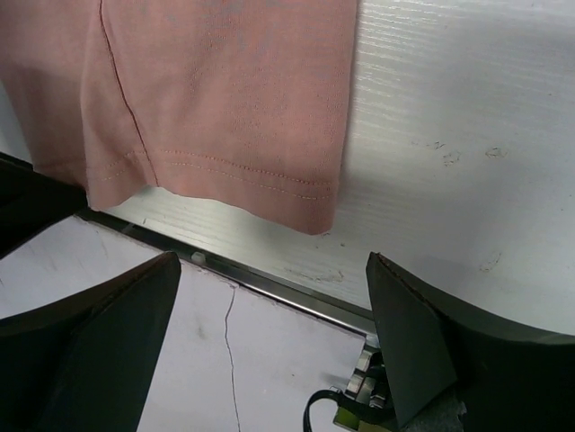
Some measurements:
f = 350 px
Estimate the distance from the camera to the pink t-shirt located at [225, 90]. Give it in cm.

15.9

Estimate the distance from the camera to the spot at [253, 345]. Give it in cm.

26.2

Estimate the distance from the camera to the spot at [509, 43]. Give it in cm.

10.9

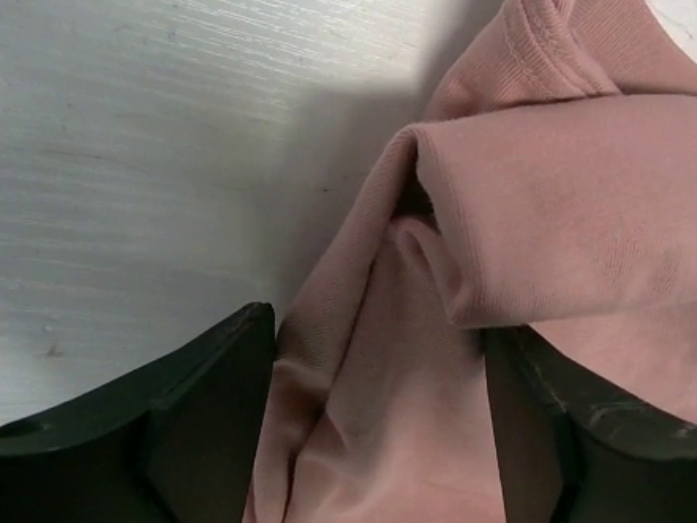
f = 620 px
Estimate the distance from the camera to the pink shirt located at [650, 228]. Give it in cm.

12.4

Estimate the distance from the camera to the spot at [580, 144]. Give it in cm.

12.2

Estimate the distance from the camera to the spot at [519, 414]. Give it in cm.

10.2

